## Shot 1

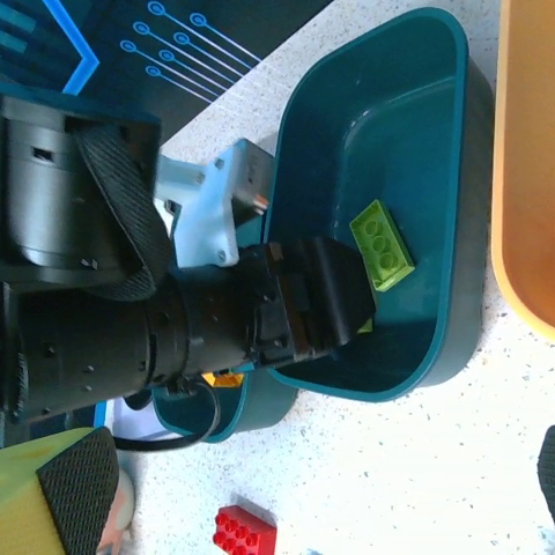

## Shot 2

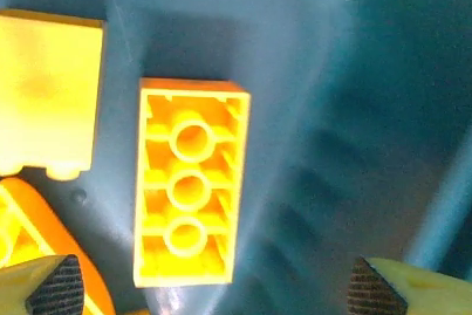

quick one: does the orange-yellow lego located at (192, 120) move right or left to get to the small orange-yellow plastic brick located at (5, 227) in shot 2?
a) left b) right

a)

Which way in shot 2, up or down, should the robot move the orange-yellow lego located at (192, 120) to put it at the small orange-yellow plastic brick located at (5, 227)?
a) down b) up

a)

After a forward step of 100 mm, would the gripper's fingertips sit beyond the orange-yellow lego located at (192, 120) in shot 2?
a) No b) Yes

b)

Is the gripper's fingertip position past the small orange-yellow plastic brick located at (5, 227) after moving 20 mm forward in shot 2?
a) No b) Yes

a)

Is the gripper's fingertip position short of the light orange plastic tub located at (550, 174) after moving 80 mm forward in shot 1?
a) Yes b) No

a)

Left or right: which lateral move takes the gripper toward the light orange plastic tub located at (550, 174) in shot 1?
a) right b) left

a)

